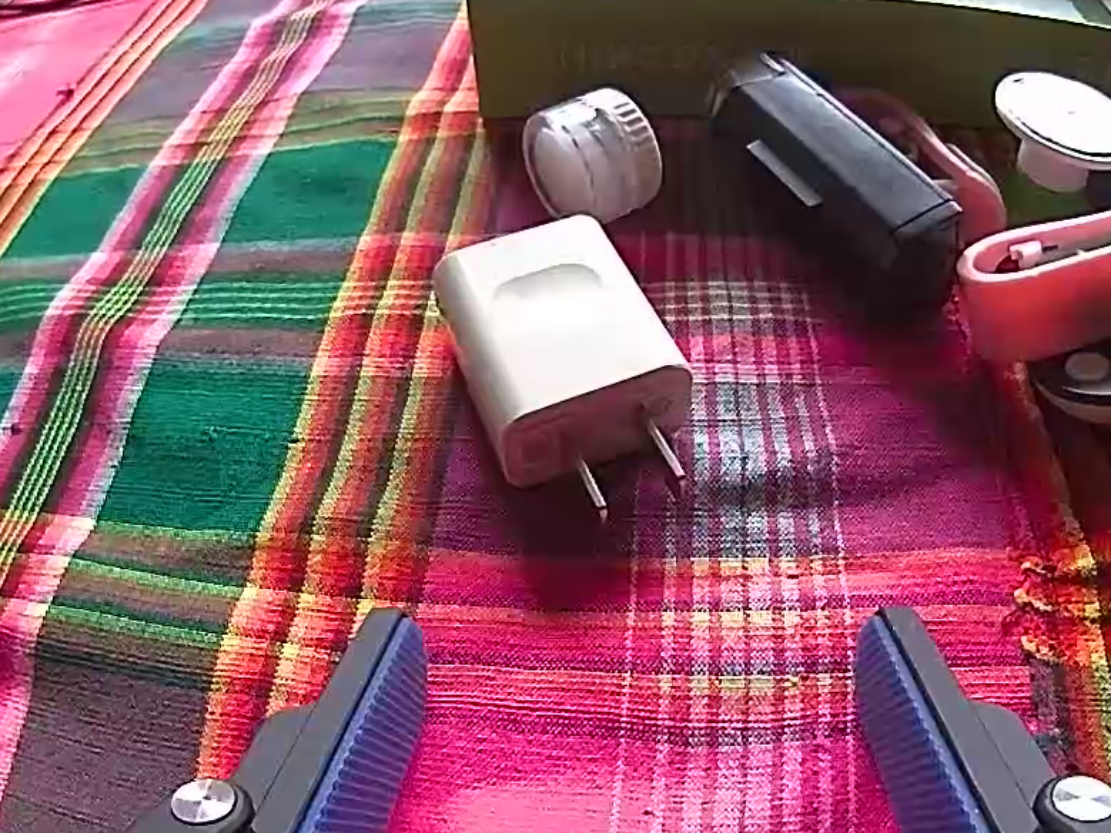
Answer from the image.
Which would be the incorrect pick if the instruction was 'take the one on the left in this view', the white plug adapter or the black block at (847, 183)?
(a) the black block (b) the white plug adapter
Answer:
a
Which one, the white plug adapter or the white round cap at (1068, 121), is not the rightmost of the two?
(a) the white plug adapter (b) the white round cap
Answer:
a
